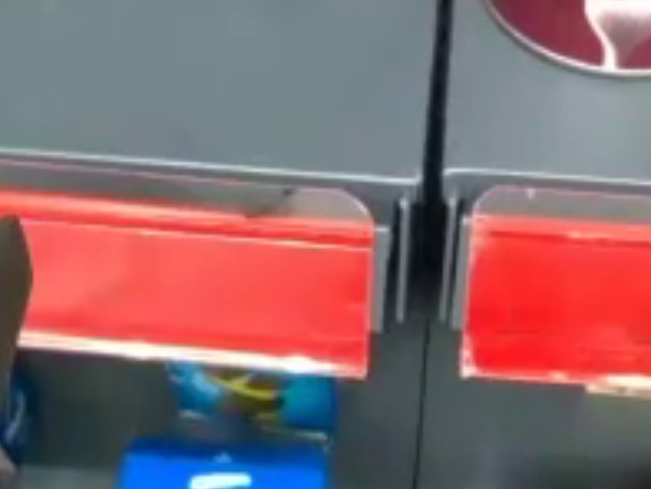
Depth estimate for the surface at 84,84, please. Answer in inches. 10.1 inches
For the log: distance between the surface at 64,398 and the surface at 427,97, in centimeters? 45.4 centimeters
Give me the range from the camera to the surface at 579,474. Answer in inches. 23.8 inches
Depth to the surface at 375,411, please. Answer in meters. 0.634 meters
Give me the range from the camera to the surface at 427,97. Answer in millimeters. 248 millimeters
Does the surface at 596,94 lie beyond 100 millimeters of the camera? yes
